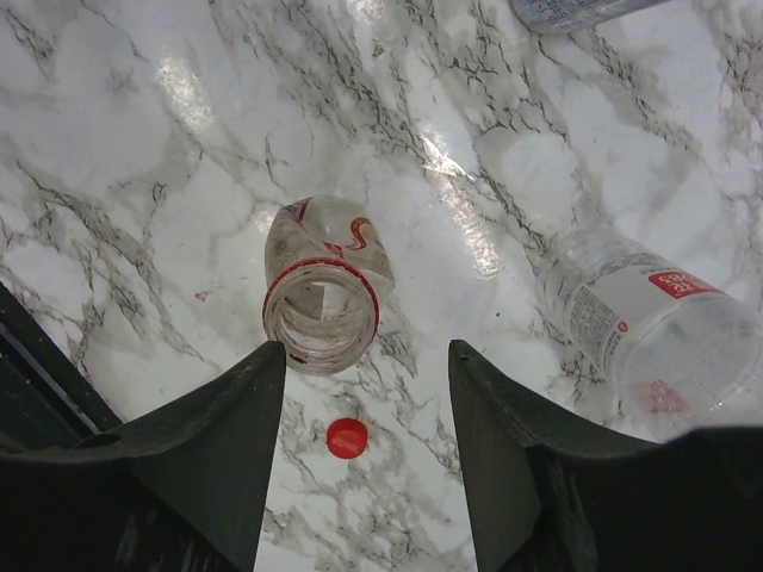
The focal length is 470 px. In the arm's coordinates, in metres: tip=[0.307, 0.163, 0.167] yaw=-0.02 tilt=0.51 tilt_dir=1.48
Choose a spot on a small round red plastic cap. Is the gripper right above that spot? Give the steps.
Small round red plastic cap: pixel (348, 434)
Going straight down, the gripper lands at: (365, 322)
Offset right in the image ≈ -0.014 m
Offset up in the image ≈ -0.146 m
Image right, in the arm's axes = (cos(yaw), sin(yaw)) = (cos(-0.02), sin(-0.02)) = (1.000, -0.020)
Image up, in the arm's axes = (-sin(yaw), cos(yaw)) = (0.020, 1.000)
Move = offset right × image right + offset up × image up = -0.014 × (1.000, -0.020) + (-0.146) × (0.020, 1.000) = (-0.017, -0.146) m
Target = tip + move = (0.307, 0.163) + (-0.017, -0.146) = (0.290, 0.017) m
Length of the move = √((-0.017)² + (-0.146)²) = 0.147 m
Lined up (within 0.02 m)? 0.147 ≥ 0.02, so no
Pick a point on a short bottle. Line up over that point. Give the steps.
Short bottle: pixel (676, 346)
Going straight down, the gripper lands at: (365, 322)
Offset right in the image ≈ 0.127 m
Offset up in the image ≈ -0.018 m
Image right, in the arm's axes = (cos(yaw), sin(yaw)) = (cos(-0.02), sin(-0.02)) = (1.000, -0.020)
Image up, in the arm's axes = (-sin(yaw), cos(yaw)) = (0.020, 1.000)
Move = offset right × image right + offset up × image up = 0.127 × (1.000, -0.020) + (-0.018) × (0.020, 1.000) = (0.127, -0.021) m
Target = tip + move = (0.307, 0.163) + (0.127, -0.021) = (0.434, 0.142) m
Length of the move = √(0.127² + (-0.021)²) = 0.129 m
Lined up before moving (within 0.02 m)? 0.129 ≥ 0.02, so no
